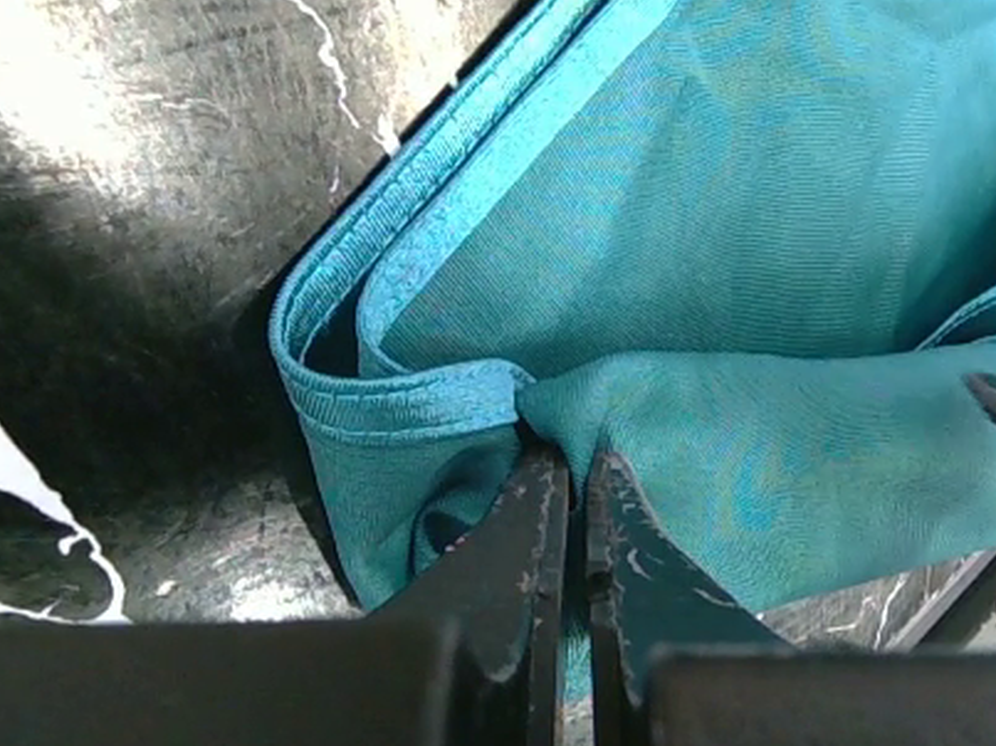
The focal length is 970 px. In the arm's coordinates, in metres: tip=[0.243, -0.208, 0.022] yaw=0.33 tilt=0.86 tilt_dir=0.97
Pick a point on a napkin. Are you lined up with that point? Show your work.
Napkin: pixel (792, 161)
Spot straight below the gripper: (527, 435)
Error right in the image ≈ 0.063 m
Error up in the image ≈ 0.036 m
Image right, in the arm's axes = (cos(yaw), sin(yaw)) = (cos(0.33), sin(0.33)) = (0.946, 0.324)
Image up, in the arm's axes = (-sin(yaw), cos(yaw)) = (-0.324, 0.946)
Move = error right * image right + error up * image up = 0.063 * (0.946, 0.324) + 0.036 * (-0.324, 0.946) = (0.048, 0.054) m
Target = tip + move = (0.243, -0.208) + (0.048, 0.054) = (0.291, -0.154) m
Distance to move = sqrt(0.048^2 + 0.054^2) = 0.072 m
Lined up (within 0.02 m)? 0.072 >= 0.02, so no
